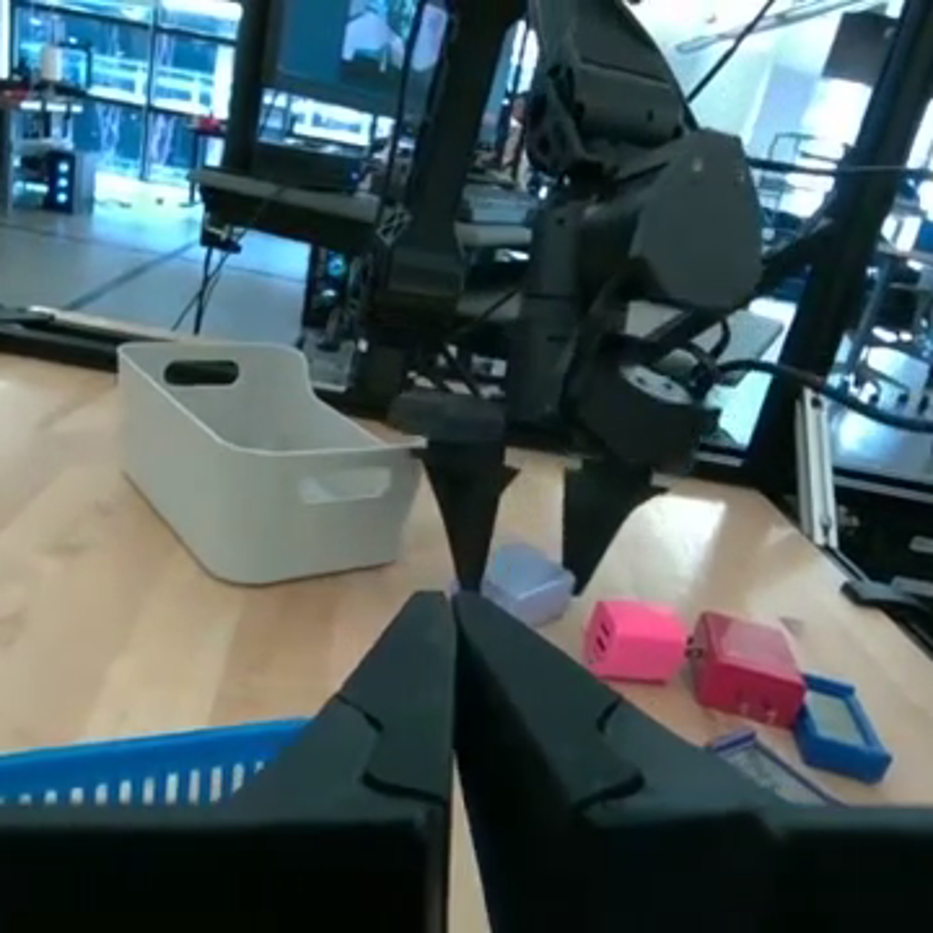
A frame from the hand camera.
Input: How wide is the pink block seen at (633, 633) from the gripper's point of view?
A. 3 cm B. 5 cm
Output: B
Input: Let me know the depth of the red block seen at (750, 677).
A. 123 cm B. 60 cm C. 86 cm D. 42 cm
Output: D
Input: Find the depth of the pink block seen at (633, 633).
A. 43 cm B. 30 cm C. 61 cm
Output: A
